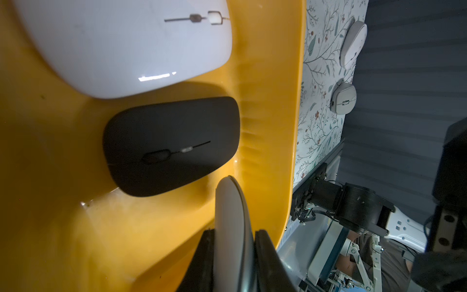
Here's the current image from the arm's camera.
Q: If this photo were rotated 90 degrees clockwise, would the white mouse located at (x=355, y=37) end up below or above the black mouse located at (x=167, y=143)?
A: Below.
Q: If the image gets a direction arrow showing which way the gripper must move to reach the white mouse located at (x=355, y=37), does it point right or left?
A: Right.
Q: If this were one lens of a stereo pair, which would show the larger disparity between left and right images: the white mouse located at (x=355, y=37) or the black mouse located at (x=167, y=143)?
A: The black mouse.
